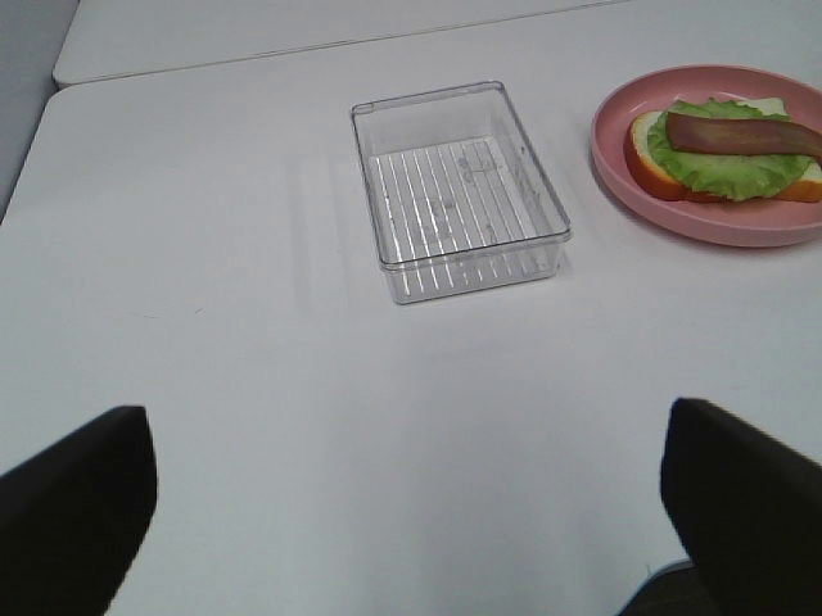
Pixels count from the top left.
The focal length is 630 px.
fingertips to the lettuce (metres)	0.447
forward fingertip travel left to the sandwich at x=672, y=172 (metres)	0.381
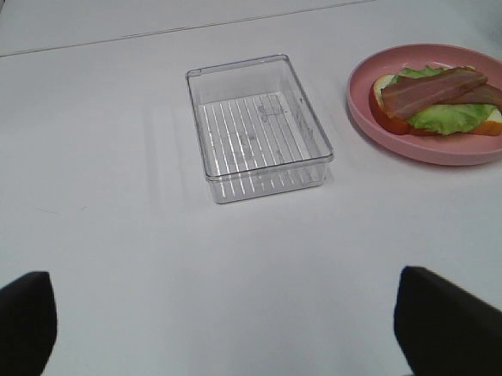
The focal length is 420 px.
fingertips to the pink plate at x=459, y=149 (metres)	0.445
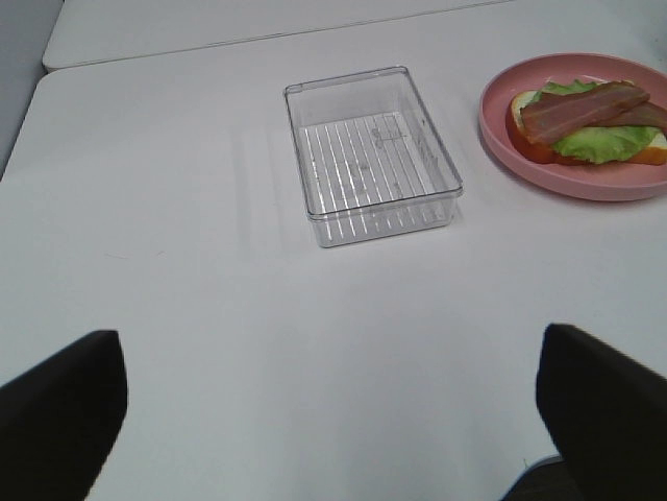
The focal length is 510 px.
fingertips to the pink plate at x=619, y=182 (metres)	0.447
